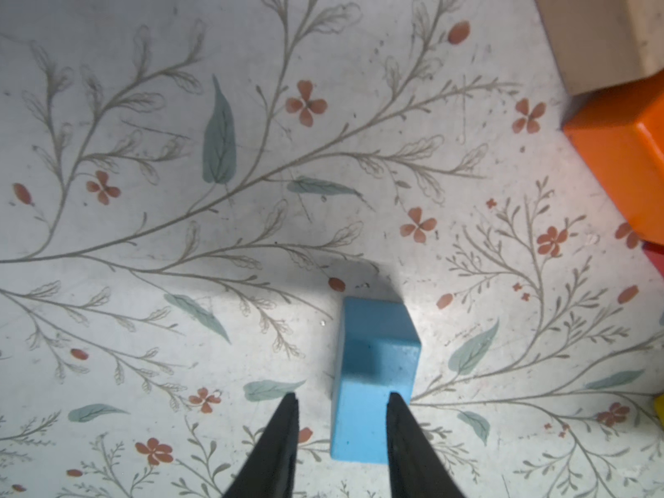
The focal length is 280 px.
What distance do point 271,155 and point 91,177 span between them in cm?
7.2

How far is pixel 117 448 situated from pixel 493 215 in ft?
0.717

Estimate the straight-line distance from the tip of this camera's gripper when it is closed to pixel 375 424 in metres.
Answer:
0.024

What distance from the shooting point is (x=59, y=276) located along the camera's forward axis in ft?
0.411

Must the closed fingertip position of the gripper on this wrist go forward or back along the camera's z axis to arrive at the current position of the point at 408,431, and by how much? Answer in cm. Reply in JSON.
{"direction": "back", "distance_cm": 2.0}

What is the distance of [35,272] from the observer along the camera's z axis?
0.410ft

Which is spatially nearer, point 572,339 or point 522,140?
point 522,140

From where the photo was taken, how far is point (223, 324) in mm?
131

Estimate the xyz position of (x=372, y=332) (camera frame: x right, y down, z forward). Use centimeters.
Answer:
(1.5, 2.9, 10.4)

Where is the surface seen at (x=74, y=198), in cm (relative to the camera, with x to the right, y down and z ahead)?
(-10.3, -1.9, 11.5)

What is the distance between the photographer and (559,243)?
11.6 centimetres

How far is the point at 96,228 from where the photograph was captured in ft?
0.389

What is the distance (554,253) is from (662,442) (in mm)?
131

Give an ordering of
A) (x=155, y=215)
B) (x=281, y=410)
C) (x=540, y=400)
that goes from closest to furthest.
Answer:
(x=281, y=410) < (x=155, y=215) < (x=540, y=400)

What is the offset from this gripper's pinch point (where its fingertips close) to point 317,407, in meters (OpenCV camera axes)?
(-0.010, 0.026, 0.048)

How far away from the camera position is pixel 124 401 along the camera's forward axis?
14.5cm

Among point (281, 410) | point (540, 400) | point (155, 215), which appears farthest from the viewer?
point (540, 400)

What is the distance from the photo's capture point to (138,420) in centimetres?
14.8

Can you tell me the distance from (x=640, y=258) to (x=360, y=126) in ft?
0.433

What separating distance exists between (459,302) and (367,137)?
78 mm

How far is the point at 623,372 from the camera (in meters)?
0.134

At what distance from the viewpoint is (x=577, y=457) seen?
0.494ft

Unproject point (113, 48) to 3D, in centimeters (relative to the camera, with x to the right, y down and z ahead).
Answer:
(-7.6, -6.6, 10.0)

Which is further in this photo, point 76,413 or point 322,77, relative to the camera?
point 76,413

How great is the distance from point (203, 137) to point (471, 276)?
12.2 cm

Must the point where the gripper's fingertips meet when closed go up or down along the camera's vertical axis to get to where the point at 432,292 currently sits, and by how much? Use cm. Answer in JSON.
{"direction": "up", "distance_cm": 3.2}

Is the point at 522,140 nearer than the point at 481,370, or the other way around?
the point at 522,140
